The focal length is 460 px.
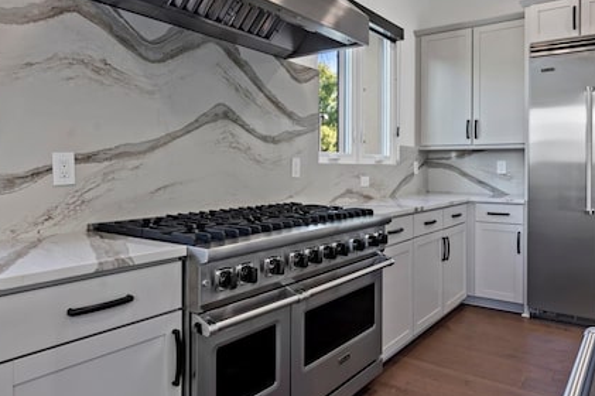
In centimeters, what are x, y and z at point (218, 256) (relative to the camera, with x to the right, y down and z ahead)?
(-25, 18, 151)

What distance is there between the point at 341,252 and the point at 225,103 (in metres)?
0.98

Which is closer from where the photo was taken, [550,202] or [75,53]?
[75,53]

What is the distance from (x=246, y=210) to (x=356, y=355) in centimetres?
90

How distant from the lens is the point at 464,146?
408 centimetres

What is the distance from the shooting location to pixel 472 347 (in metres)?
3.04

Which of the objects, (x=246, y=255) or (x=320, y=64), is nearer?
(x=246, y=255)

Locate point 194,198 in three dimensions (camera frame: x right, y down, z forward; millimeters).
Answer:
(-496, 0, 2273)

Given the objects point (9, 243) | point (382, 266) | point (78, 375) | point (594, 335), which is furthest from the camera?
point (382, 266)

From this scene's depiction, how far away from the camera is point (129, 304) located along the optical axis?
1.38 m

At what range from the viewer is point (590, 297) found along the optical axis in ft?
10.9

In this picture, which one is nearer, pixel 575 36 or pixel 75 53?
pixel 75 53

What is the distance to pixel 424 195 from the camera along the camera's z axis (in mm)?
4210

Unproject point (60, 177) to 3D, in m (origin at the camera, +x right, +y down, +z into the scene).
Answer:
(-0.89, -0.08, 1.79)

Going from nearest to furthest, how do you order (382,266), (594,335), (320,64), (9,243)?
(594,335)
(9,243)
(382,266)
(320,64)

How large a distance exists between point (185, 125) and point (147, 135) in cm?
21

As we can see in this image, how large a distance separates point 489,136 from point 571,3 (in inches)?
46.6

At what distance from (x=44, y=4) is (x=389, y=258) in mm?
1941

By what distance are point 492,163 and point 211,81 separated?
2953 mm

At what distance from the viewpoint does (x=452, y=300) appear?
359 centimetres

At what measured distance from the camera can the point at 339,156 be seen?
11.1ft

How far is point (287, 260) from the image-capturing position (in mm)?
1805

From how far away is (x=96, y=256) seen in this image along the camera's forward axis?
1.34 meters
